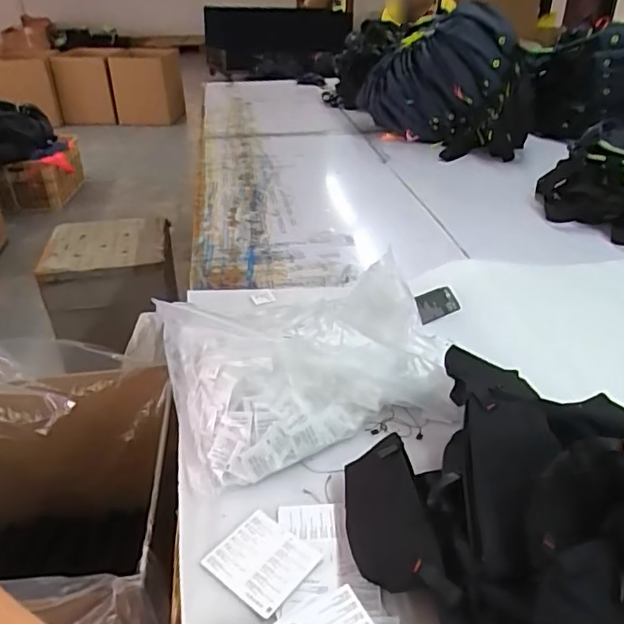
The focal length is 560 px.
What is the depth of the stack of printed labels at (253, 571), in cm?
60.0
